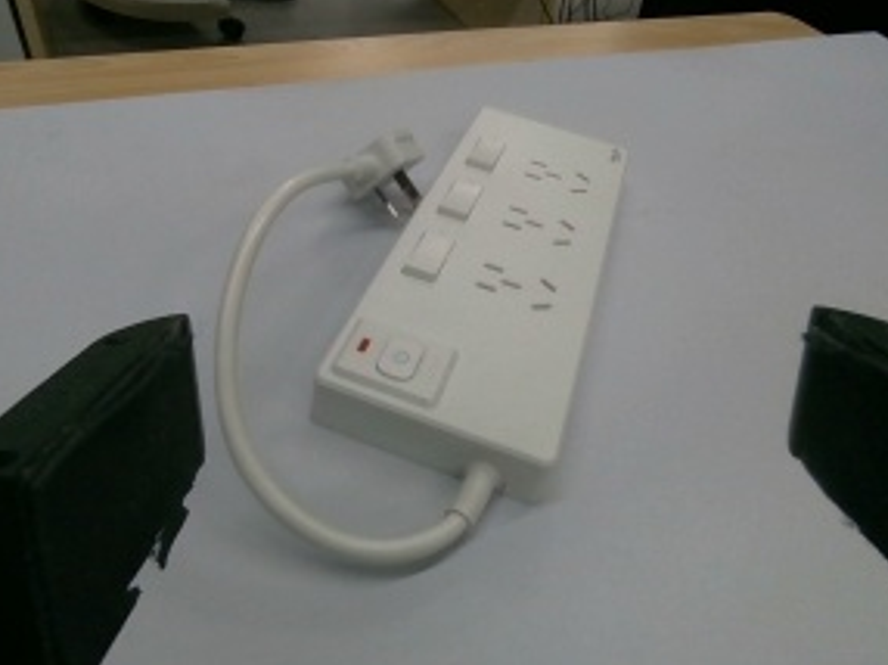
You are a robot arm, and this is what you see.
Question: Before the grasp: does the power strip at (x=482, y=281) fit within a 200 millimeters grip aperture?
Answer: Yep.

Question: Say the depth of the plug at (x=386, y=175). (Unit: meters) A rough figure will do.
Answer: About 0.31 meters.

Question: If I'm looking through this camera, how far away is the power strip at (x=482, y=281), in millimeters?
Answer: About 272 millimeters.

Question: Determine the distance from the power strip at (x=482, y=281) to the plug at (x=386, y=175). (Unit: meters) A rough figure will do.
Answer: About 0.08 meters.

